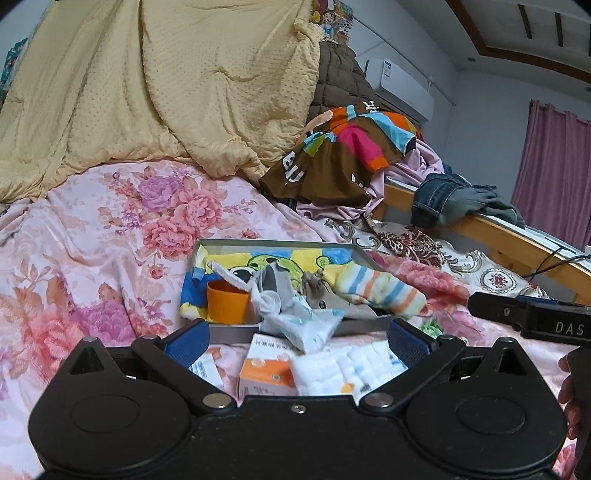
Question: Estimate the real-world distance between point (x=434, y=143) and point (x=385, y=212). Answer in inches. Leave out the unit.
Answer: 89.0

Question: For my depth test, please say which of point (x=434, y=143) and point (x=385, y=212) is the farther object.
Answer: point (x=434, y=143)

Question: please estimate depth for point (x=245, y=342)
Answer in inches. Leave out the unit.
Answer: 13.3

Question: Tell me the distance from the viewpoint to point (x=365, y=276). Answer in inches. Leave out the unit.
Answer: 16.6

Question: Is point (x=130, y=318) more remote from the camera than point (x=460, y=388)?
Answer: yes

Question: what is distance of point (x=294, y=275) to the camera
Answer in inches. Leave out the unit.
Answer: 20.6

